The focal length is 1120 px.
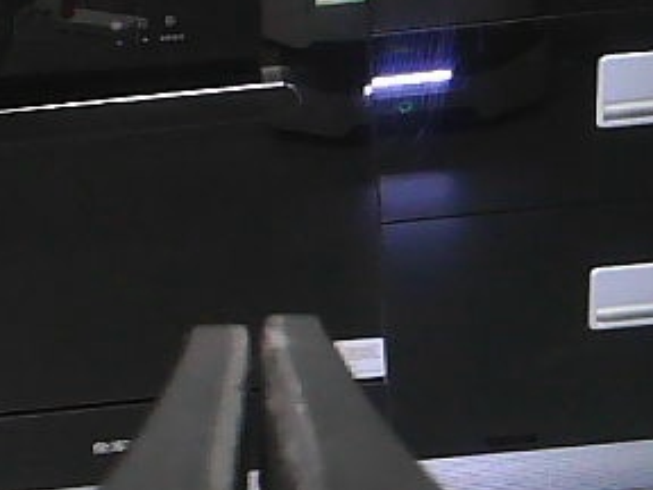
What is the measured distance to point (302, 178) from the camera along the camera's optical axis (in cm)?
109.6

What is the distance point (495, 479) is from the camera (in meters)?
1.342

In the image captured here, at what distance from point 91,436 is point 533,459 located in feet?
1.617

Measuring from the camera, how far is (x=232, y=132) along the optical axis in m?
1.053

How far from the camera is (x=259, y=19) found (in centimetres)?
100.6

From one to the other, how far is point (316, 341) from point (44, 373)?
1.117 meters

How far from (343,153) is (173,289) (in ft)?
0.732

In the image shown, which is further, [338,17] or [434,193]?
[434,193]

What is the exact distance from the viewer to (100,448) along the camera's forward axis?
1245 millimetres

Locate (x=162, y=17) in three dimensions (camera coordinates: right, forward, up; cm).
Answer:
(-14.8, 99.6, 20.4)

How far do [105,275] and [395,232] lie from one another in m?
0.292

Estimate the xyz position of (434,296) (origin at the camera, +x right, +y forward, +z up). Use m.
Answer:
(0.110, 1.187, -0.052)

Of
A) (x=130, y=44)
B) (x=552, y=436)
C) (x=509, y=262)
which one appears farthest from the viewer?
(x=552, y=436)

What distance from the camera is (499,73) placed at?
1.056m

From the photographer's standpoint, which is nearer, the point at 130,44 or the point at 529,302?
the point at 130,44

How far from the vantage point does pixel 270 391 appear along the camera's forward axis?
0.360 ft

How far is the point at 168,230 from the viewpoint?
1098mm

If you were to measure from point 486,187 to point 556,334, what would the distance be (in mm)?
201

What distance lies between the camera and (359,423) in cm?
9.9

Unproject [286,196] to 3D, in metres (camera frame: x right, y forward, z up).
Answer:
(-0.039, 1.102, 0.047)

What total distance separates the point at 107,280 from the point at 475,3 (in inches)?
17.60

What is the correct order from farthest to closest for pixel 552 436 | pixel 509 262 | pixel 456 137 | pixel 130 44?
1. pixel 552 436
2. pixel 509 262
3. pixel 456 137
4. pixel 130 44

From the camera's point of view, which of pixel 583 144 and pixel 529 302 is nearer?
pixel 583 144
